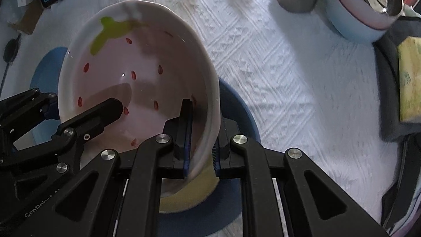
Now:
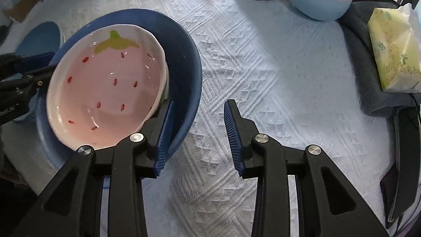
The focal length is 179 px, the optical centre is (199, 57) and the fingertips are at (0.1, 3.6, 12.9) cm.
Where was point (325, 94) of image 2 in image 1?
[352, 123]
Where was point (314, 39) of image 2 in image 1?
[348, 63]
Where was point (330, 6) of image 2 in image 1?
[369, 34]
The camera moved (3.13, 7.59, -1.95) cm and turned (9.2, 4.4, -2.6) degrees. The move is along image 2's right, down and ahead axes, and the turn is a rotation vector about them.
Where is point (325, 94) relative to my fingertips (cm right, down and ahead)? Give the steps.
In image 1: (352, 123)
Lens distortion: too large to triangulate
Depth ≈ 17.4 cm
Right of the camera ≈ 15.3 cm
Down from the camera ≈ 4.5 cm
From the fingertips = (right, down, depth) − fingertips = (15.3, 4.5, 17.4) − (0.1, 3.6, 12.9) = (15.2, 0.9, 4.5) cm
Would closing now pinch that exact spot? no
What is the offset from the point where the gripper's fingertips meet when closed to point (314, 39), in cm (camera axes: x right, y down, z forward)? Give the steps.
In image 1: (348, 63)
Lens distortion: too large to triangulate
Depth ≈ 22.3 cm
Right of the camera ≈ 16.8 cm
Down from the camera ≈ -2.6 cm
From the fingertips = (right, down, depth) − fingertips = (16.8, -2.6, 22.3) − (0.1, 3.6, 12.9) = (16.7, -6.2, 9.4) cm
Would closing now pinch that exact spot? no
